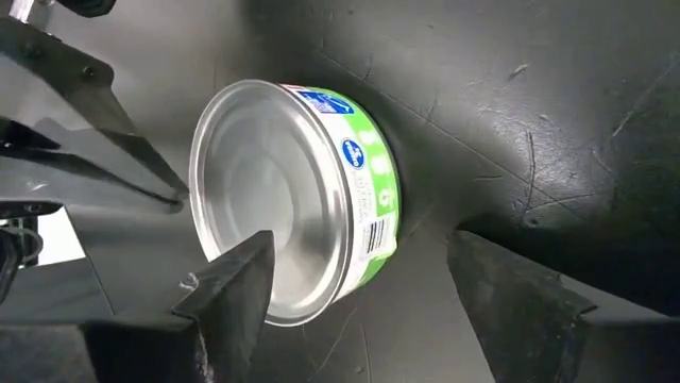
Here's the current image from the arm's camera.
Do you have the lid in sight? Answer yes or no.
Yes
